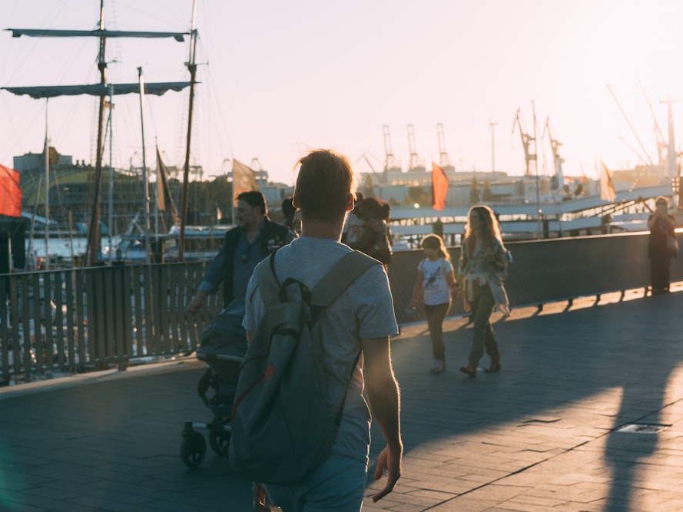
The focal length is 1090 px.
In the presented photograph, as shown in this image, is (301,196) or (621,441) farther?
(621,441)

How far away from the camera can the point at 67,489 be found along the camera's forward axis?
614 centimetres

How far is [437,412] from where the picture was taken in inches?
334

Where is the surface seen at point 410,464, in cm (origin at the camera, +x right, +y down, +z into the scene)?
(42, 128, 668)

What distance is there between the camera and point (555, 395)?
30.5 feet

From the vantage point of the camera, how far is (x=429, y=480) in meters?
6.25

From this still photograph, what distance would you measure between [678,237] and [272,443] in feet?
67.6

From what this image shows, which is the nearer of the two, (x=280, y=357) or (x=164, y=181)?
(x=280, y=357)

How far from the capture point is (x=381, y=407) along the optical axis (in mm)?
3169

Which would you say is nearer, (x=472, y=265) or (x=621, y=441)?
(x=621, y=441)

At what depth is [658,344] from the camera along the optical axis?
12.7 metres

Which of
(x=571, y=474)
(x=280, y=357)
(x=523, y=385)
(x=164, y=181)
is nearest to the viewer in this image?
(x=280, y=357)

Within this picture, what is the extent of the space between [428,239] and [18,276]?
12.8ft

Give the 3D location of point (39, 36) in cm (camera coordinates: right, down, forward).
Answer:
(-1366, -994, 4907)

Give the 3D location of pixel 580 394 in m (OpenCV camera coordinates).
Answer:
(2.04, 1.19, 9.30)

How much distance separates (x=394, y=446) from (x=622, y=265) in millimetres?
17734

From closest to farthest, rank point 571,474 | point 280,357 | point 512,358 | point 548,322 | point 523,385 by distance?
point 280,357, point 571,474, point 523,385, point 512,358, point 548,322

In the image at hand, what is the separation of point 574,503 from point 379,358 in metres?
2.97

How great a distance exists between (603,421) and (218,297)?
212 inches

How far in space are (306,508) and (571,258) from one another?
16003mm

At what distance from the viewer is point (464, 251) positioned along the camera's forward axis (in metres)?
10.7

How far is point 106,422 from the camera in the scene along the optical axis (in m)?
8.24

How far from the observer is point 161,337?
11.5m
